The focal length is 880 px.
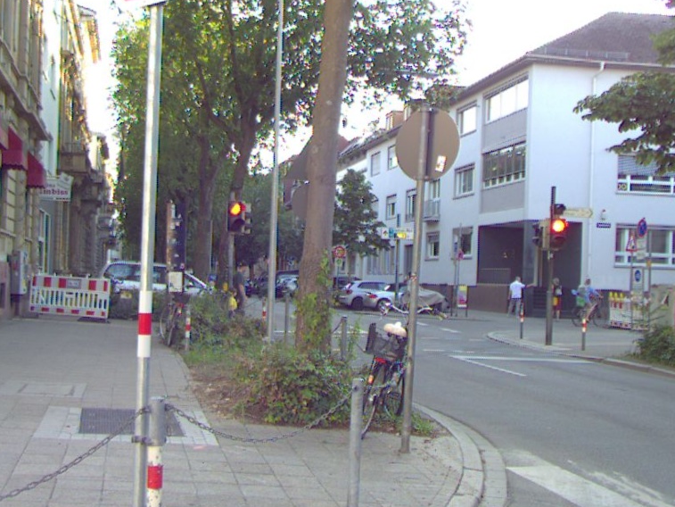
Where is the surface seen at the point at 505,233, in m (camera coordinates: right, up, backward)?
(8.09, 0.91, -44.47)

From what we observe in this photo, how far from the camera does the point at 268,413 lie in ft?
26.3

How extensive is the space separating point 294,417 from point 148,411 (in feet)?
4.43

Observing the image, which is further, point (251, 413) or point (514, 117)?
point (514, 117)

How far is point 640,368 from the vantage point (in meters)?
17.1

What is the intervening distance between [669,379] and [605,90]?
18.1ft

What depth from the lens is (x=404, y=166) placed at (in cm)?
756

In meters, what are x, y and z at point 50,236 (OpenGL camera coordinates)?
(-11.59, 0.63, -34.32)

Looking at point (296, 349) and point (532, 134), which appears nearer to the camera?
point (296, 349)

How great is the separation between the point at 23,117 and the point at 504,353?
1375 cm

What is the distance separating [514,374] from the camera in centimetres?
1462

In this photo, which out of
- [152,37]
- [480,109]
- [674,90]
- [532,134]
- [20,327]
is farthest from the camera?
[480,109]

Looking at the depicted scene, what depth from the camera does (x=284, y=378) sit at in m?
8.28

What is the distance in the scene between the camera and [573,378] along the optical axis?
1446 cm

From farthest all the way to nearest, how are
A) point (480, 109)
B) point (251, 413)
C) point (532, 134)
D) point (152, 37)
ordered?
point (480, 109), point (532, 134), point (251, 413), point (152, 37)

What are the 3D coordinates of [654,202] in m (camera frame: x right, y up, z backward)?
(13.71, 2.13, -40.28)

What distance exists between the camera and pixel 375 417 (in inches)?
332

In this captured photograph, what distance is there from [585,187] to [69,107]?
2403 centimetres

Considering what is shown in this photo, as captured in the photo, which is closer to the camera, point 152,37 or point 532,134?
point 152,37

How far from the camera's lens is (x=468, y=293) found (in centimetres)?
4419

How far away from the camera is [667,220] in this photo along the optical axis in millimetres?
40514

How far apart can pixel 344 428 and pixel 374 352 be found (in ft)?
2.62

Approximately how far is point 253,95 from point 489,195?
1793 cm
